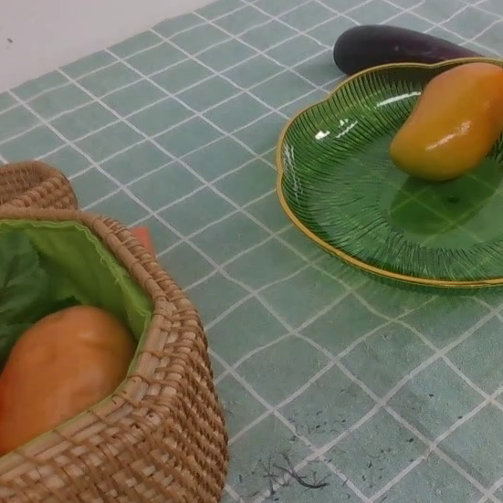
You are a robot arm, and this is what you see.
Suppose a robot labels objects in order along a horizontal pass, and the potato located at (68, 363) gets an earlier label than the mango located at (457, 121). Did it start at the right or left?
left
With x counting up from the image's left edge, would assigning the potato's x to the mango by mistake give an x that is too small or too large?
too small
